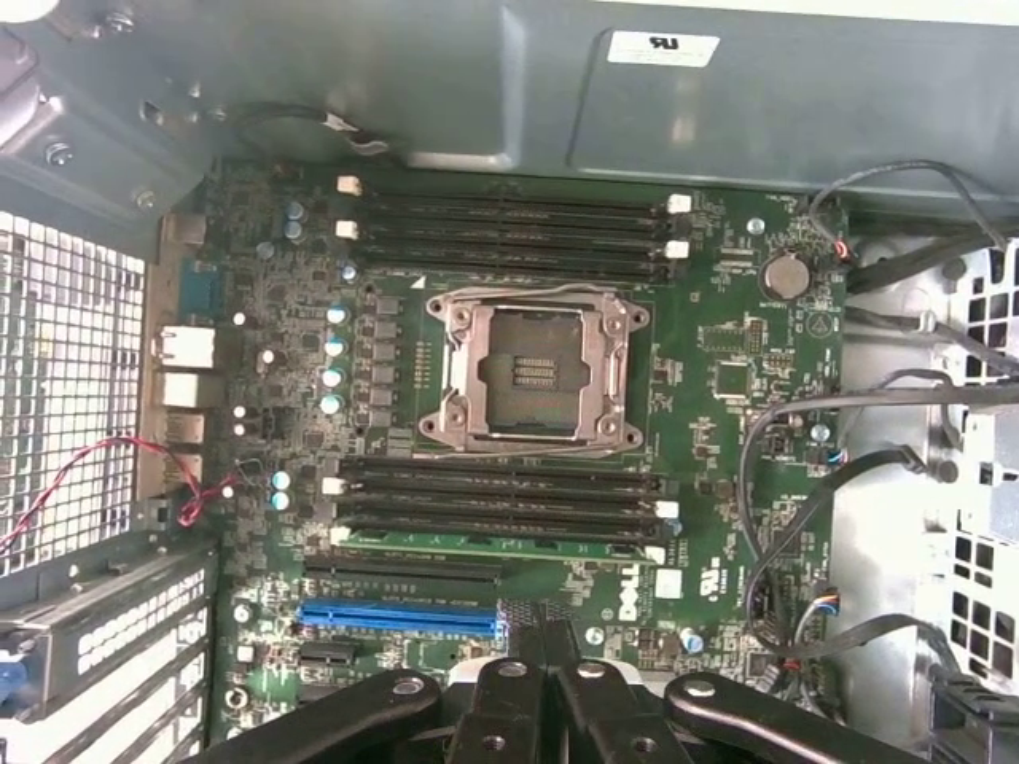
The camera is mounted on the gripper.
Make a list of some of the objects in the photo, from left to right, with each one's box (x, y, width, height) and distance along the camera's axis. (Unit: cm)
- green motherboard: [180, 164, 664, 578], 29.2 cm
- black cable: [228, 102, 162, 54], 24.5 cm
- blue expansion slot: [298, 598, 200, 40], 28.7 cm
- black RAM slot: [299, 640, 58, 27], 28.8 cm
- black RAM slot: [304, 555, 198, 32], 29.0 cm
- black RAM slot: [336, 455, 328, 43], 29.1 cm
- black RAM slot: [357, 242, 320, 41], 29.6 cm
- black RAM slot: [360, 191, 307, 27], 29.5 cm
- black cable: [736, 384, 283, 275], 22.2 cm
- black cable: [744, 446, 179, 178], 28.8 cm
- black cable: [807, 159, 201, 91], 28.7 cm
- black cable: [845, 306, 174, 70], 27.4 cm
- black cable: [847, 220, 172, 74], 30.8 cm

